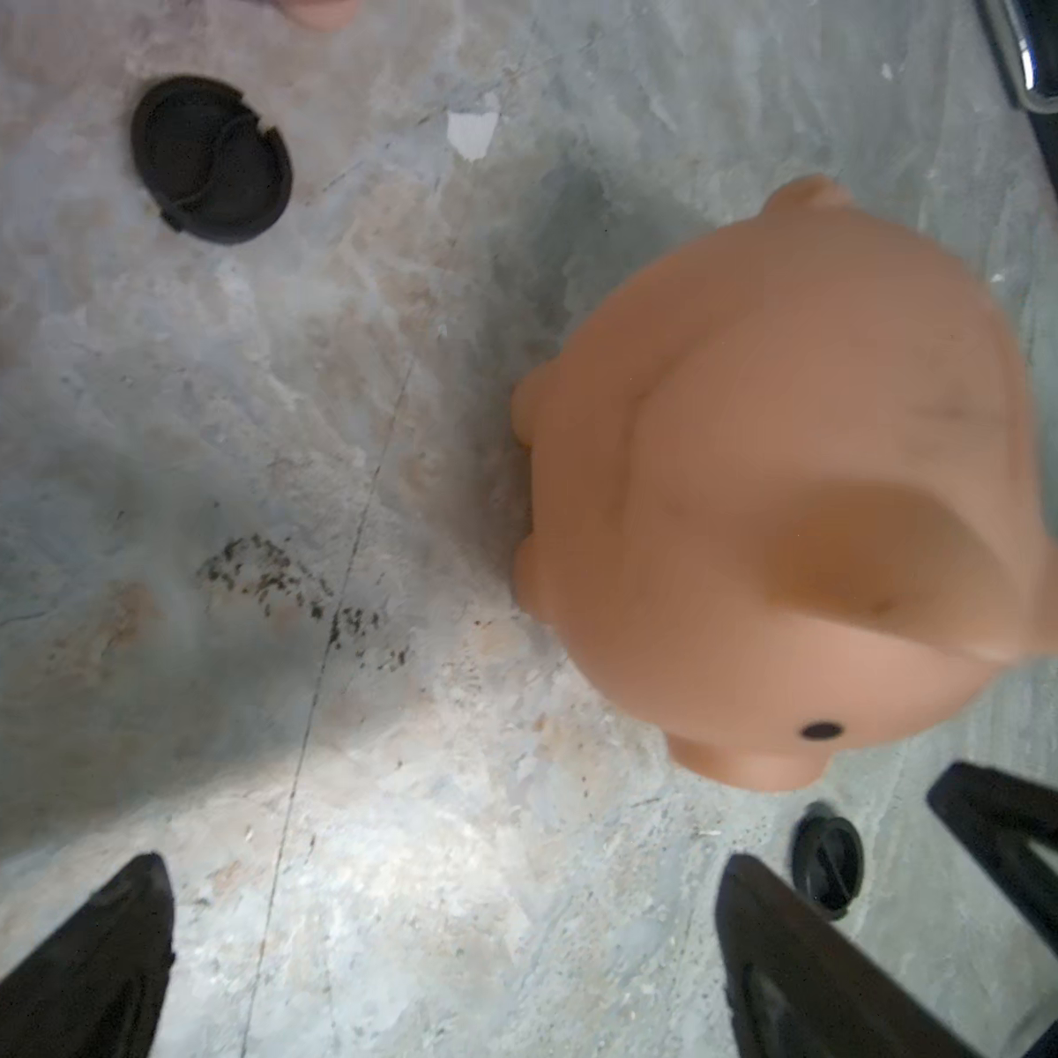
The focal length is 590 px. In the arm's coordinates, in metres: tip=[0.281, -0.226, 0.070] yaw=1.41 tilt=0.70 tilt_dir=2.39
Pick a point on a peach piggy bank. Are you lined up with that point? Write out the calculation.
Peach piggy bank: at (780, 611)
Spot straight below the gripper: (336, 771)
Gap right in the image ≈ 0.054 m
Gap up in the image ≈ 0.039 m
Image right, in the arm's axes = (cos(yaw), sin(yaw)) = (cos(1.41), sin(1.41)) = (0.160, 0.987)
Image up, in the arm's axes = (-sin(yaw), cos(yaw)) = (-0.987, 0.160)
Move = gap right * image right + gap up * image up = 0.054 * (0.160, 0.987) + 0.039 * (-0.987, 0.160) = (-0.030, 0.060) m
Goal = tip + move = (0.281, -0.226) + (-0.030, 0.060) = (0.251, -0.166) m
Length of the move = sqrt((-0.030)^2 + 0.060^2) = 0.067 m
Lined up (within 0.02 m)? 0.067 >= 0.02, so no
